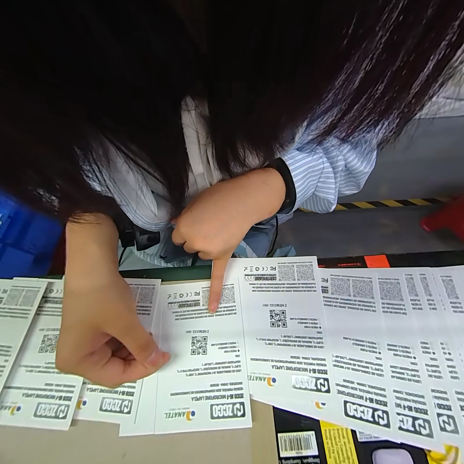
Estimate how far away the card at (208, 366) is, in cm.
18.6
